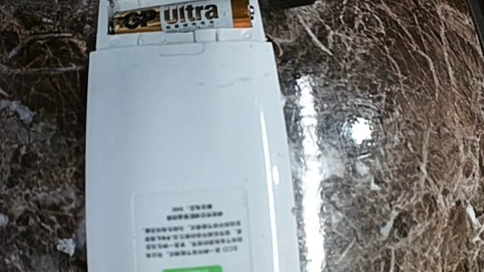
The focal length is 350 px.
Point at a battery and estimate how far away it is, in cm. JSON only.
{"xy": [217, 12], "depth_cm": 10.4}
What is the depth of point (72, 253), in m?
0.101
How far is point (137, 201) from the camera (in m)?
0.086
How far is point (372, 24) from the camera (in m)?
0.122
